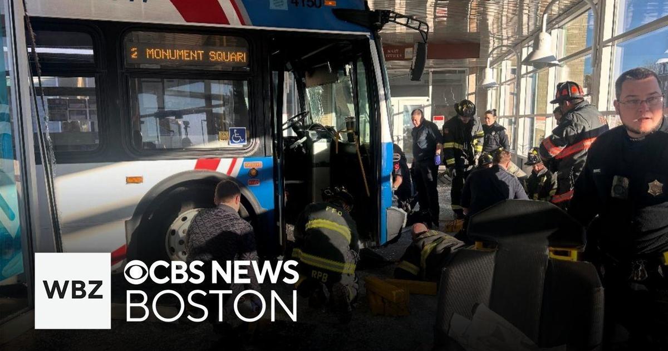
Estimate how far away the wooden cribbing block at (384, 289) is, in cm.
415.2
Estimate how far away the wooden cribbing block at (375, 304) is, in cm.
419.9
